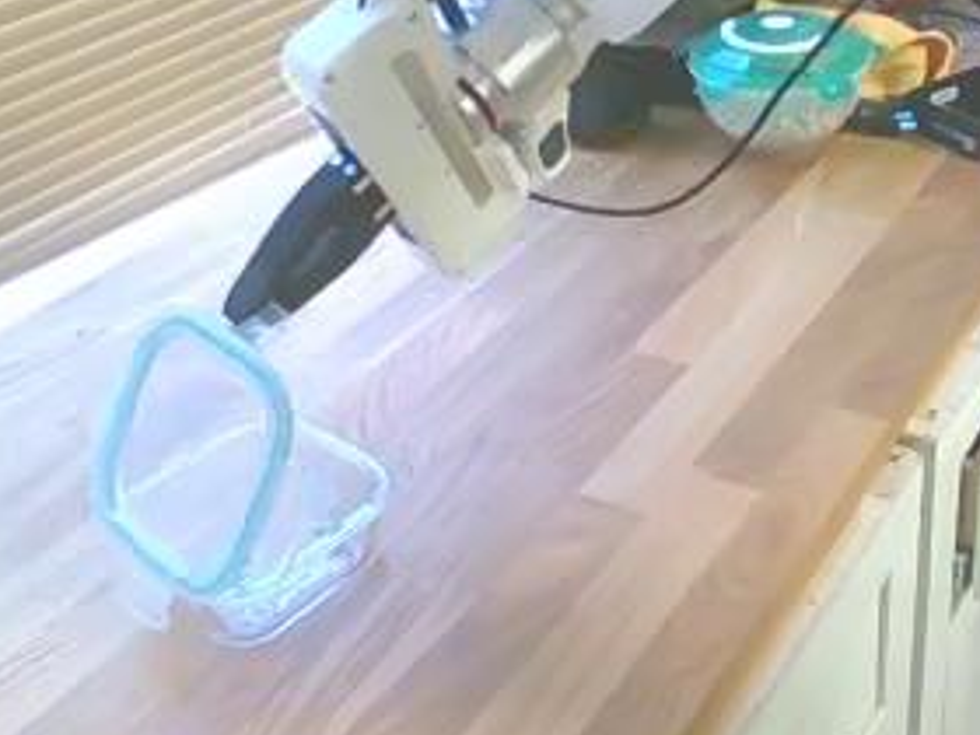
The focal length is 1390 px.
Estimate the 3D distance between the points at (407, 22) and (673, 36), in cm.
13.7
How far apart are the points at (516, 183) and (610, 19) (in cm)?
14.7
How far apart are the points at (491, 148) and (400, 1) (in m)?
0.13
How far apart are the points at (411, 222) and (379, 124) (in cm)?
11.1
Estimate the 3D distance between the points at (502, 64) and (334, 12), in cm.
9.6
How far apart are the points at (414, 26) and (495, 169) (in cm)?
13.0
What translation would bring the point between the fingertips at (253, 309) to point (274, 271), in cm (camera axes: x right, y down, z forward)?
1.3, -2.1, -0.6
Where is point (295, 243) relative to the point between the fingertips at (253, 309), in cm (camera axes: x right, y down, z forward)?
2.3, -3.5, -0.4
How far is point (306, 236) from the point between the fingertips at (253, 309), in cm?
4.9
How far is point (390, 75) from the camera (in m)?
0.71
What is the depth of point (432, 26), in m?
0.71
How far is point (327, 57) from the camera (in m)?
0.68
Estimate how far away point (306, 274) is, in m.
0.74
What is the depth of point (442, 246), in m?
0.80
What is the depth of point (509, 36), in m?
0.75
